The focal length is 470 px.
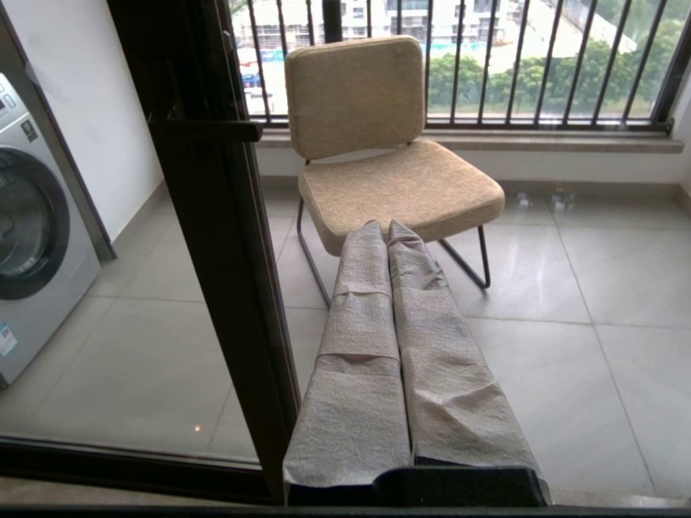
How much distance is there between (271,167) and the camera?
2.218m

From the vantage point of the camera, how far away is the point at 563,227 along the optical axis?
74.72 inches

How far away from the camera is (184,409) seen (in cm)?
138.2

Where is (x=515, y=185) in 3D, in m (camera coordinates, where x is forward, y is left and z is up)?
(2.095, -0.763, 0.321)

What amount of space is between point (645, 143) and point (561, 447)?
1.356 m

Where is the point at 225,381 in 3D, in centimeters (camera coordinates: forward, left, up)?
(144.0, 36.9, -38.4)

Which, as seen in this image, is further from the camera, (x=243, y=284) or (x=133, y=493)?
(x=133, y=493)

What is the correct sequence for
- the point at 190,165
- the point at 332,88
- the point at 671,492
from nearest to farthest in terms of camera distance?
1. the point at 190,165
2. the point at 671,492
3. the point at 332,88

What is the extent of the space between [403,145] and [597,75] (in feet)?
2.872

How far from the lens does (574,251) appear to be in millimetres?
1790

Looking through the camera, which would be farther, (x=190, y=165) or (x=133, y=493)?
(x=133, y=493)

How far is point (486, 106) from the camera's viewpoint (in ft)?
6.670

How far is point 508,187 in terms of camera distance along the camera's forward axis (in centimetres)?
210.1

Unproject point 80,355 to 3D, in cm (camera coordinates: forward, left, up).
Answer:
(152.2, 86.9, -32.0)

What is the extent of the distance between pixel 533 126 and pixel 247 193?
5.894 ft

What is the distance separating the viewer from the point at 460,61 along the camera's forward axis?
1958 mm

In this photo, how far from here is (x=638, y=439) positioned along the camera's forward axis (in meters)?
1.218

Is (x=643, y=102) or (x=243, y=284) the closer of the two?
(x=243, y=284)

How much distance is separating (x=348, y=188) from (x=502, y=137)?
0.843 metres

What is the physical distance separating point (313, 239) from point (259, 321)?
1.260 metres

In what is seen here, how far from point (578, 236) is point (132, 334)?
1705 millimetres

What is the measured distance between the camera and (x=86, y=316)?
4.950 ft

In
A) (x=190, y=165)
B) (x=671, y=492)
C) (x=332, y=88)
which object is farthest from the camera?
(x=332, y=88)
